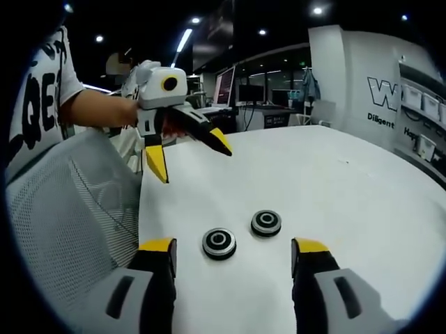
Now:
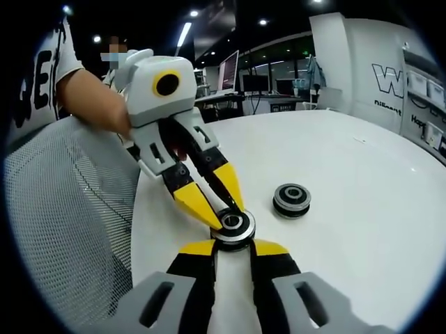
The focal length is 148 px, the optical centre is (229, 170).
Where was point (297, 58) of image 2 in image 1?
[294, 69]
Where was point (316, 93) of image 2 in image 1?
[310, 105]
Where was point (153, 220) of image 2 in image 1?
[156, 234]
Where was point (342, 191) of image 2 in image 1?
[314, 215]
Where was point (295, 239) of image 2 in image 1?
[265, 254]
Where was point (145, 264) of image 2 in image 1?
hidden
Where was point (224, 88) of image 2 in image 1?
[219, 101]
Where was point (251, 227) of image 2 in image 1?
[232, 245]
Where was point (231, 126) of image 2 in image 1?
hidden
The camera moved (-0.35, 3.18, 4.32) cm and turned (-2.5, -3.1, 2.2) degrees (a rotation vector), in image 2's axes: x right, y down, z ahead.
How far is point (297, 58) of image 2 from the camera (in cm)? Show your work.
In image 1: (294, 69)
Lens distortion: too large to triangulate
Depth ≈ 257.7 cm
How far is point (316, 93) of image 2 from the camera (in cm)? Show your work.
In image 1: (310, 105)
Lens distortion: too large to triangulate
Depth ≈ 193.6 cm
